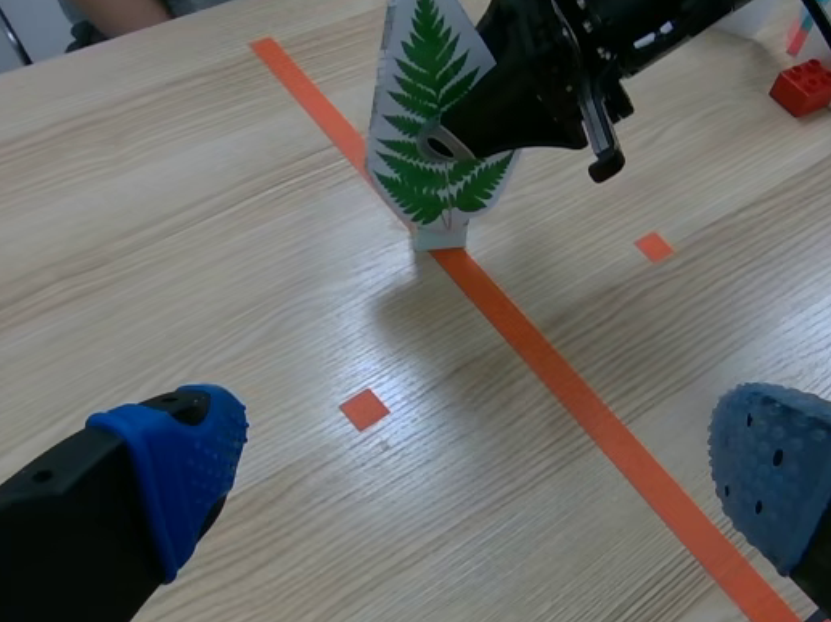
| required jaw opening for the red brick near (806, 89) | 4.4 cm |
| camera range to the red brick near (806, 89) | 46.7 cm |
